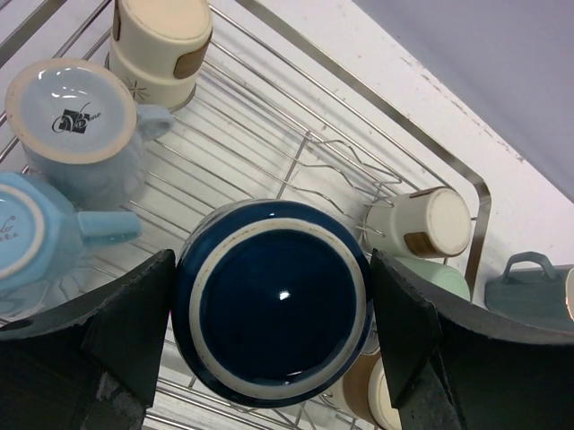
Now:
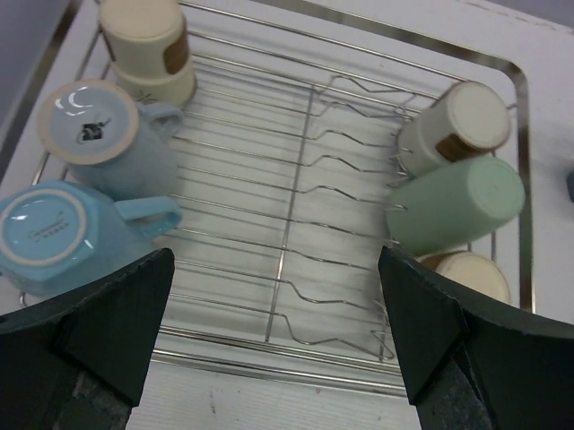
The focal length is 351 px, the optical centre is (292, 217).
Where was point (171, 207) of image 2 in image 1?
[136, 227]
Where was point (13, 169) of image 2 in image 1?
out of view
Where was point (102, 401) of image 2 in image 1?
on the gripper
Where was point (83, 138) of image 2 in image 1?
[60, 126]
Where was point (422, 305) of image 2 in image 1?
on the gripper
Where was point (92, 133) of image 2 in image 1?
[73, 124]
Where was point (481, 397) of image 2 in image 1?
on the gripper
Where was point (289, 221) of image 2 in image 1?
hidden
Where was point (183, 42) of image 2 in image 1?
[202, 53]
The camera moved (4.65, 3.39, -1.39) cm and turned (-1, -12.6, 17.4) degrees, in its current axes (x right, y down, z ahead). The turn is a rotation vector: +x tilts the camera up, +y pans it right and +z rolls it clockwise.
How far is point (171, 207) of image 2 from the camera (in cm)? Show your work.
Match in image 1: (136, 227)
Lens distortion: small
Corrected for the turn = (136, 227) rotated by (1, 12.6, -17.4) degrees = (229, 252)
Shift in x = 229 - 171 = 58 px
Pixels from centre = 229 - 292 = -63 px
Depth = (focal length * move right - pixels from centre * move ahead) / shift = (351 * 4.65 - (-63) * (-1.39)) / 58 = (1632.15 - 87.57) / 58 = 1544.58 / 58 = 26.6 cm
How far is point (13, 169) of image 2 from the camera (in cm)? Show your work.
Match in image 1: out of view, so can't triangulate
Depth ~ 33.5 cm
